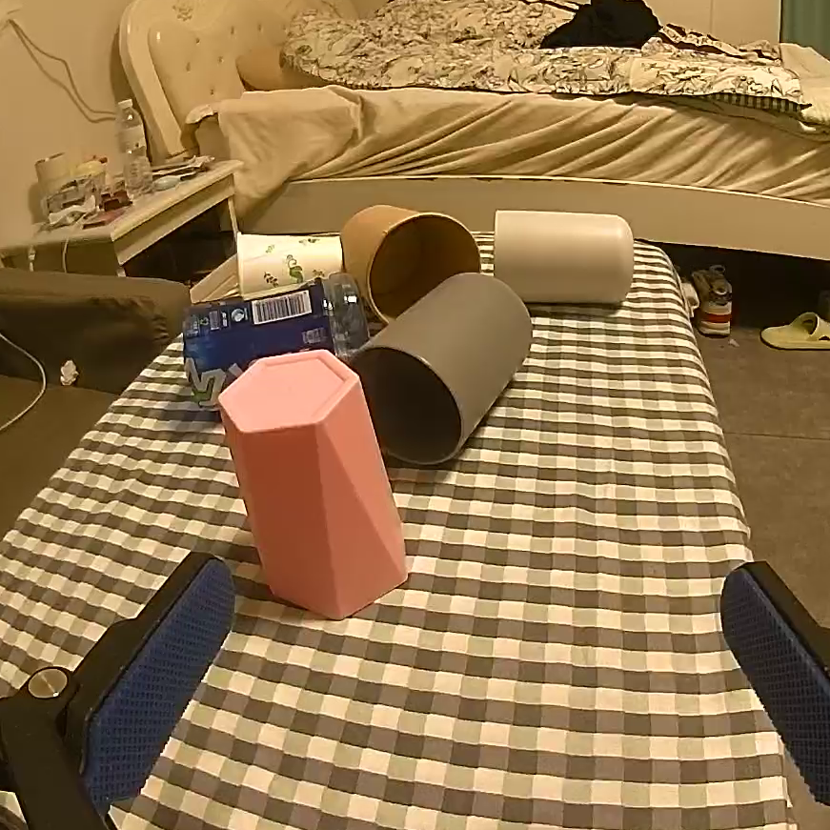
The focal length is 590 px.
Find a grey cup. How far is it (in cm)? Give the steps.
Location: (451, 354)
Endpoints: (400, 315), (485, 413)
Size in pixels = √((485 - 400)² + (413 - 315)²) = 130 px
Physical size ≈ 6.5 cm
Depth = focal length · physical size / size in pixels = 590 · 6.5 / 130 = 29.5 cm
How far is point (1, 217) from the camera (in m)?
0.919
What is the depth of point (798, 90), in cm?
101.3
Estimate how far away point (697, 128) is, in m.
1.131
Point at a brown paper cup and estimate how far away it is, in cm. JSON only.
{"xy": [430, 255], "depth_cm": 44.2}
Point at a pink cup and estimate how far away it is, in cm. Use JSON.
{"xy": [297, 423], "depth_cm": 18.5}
